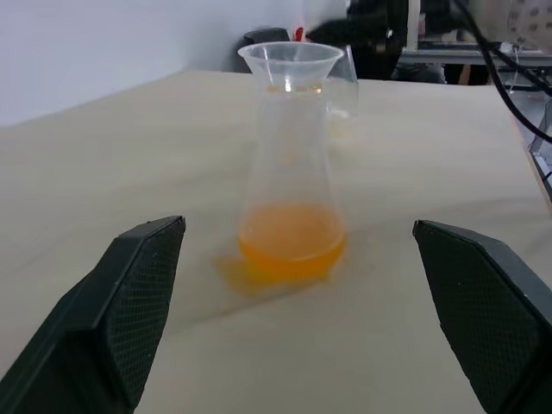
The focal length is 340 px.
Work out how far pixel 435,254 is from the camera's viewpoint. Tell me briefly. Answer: About 9 cm.
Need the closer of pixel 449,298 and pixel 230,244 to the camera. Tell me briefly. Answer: Pixel 449,298, I think.
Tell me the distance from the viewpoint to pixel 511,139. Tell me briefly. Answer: Roughly 45 cm.
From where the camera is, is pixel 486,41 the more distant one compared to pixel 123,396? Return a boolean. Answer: true
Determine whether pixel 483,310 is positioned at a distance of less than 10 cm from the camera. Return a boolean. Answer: true
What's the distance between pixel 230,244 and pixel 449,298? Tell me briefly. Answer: approx 20 cm
